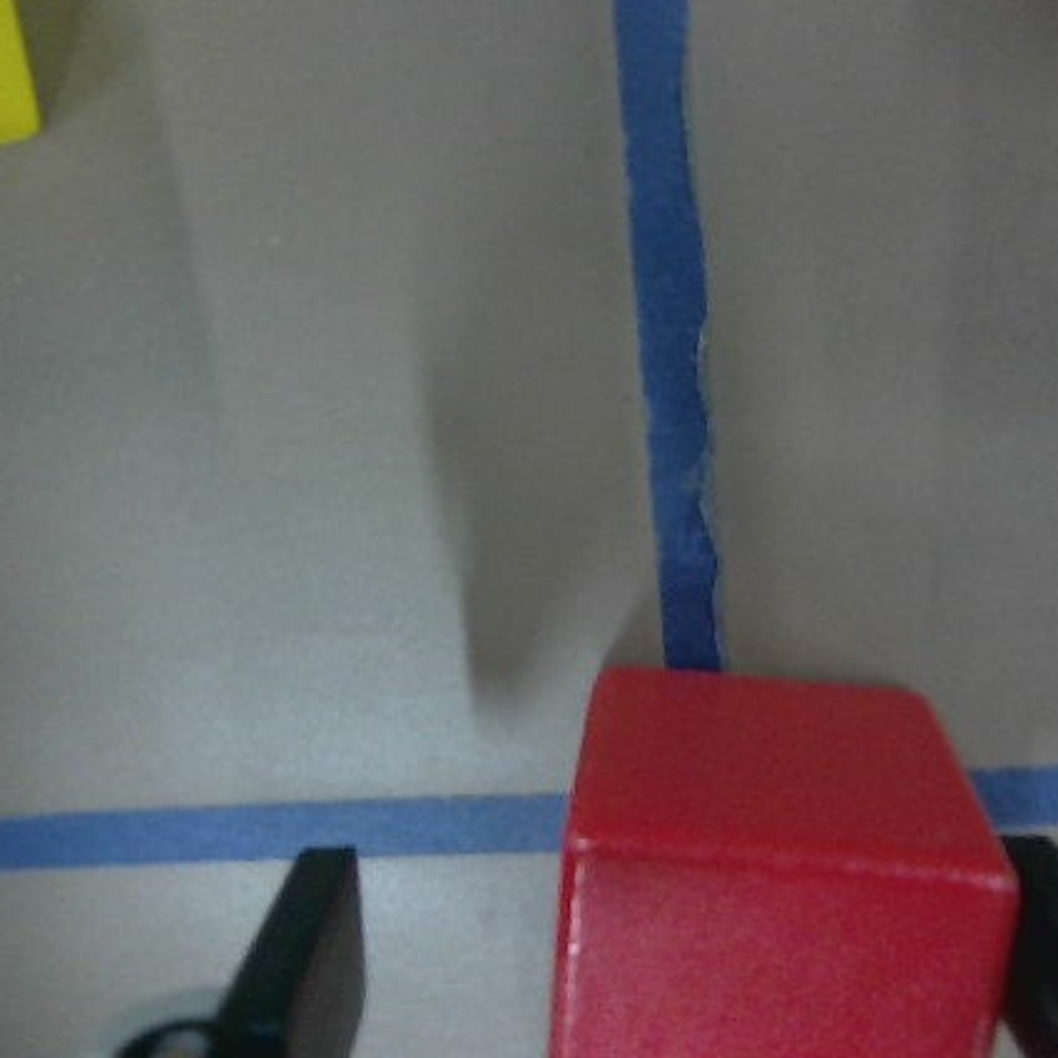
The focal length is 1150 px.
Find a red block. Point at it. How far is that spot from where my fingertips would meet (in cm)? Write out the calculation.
Where the fingertips would meet: at (670, 885), depth: about 16.0 cm
Red block: at (790, 882), depth: about 12.4 cm
Forward = object depth - fingertip depth = 12.4 - 16.0 = -3.6 cm
Right of the fingertips: about 1.1 cm
Down from the fingertips: about -1.4 cm
Straight-line distance = sqrt(forward^2 + right^2 + down^2) = sqrt((-3.6)^2 + 1.1^2 + (-1.4)^2) = 4.0 cm
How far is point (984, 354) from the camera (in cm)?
15.8
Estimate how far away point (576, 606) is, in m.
0.17
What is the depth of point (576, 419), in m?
0.17
